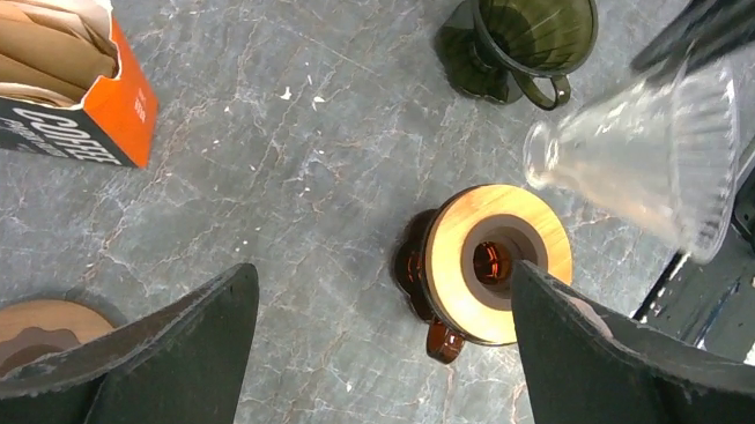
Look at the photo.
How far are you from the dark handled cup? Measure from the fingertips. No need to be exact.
Estimated at 34 cm.
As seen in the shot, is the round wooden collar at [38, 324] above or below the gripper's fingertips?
The round wooden collar at [38, 324] appears below the gripper's fingertips in the shot.
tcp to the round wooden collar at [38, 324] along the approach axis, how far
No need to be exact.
6 cm along the approach axis.
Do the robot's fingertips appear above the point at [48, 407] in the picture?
Yep.
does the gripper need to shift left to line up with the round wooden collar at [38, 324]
Yep.
